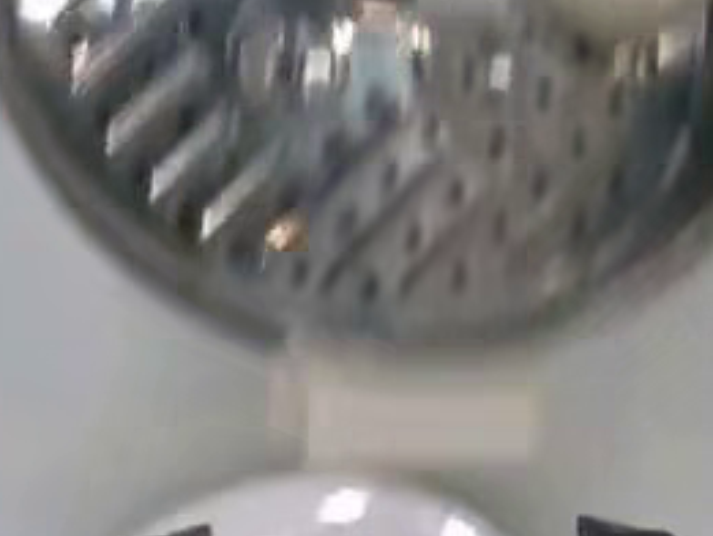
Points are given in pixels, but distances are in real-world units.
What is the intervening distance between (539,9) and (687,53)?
0.061 metres

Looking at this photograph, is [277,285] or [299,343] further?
[277,285]

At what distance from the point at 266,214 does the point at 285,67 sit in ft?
0.184

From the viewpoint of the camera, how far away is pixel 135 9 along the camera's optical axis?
0.337 meters

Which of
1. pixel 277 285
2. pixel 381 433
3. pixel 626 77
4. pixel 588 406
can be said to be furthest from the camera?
pixel 588 406

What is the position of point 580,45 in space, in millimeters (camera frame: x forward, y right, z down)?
(365, 89, -88)

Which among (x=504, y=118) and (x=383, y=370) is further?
(x=504, y=118)

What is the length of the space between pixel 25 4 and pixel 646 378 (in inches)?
14.73

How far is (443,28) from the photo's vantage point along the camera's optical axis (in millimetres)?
355

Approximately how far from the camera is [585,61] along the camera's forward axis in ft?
1.200

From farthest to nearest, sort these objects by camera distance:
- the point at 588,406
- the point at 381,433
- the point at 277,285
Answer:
the point at 588,406, the point at 277,285, the point at 381,433

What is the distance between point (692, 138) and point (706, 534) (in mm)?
265

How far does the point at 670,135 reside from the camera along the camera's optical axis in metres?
0.366

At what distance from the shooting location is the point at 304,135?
34.4 cm

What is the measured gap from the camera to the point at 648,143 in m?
0.368

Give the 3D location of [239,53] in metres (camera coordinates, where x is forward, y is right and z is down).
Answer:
(0.342, -0.044, -0.079)

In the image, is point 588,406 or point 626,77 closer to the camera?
point 626,77

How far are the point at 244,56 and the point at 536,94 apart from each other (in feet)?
0.378

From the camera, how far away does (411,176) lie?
350 mm

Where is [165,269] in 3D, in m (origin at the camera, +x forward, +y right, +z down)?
(0.298, -0.063, 0.001)

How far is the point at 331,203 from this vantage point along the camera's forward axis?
344 millimetres

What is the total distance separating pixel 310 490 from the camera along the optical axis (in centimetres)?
45.3

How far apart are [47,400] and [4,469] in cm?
4.0
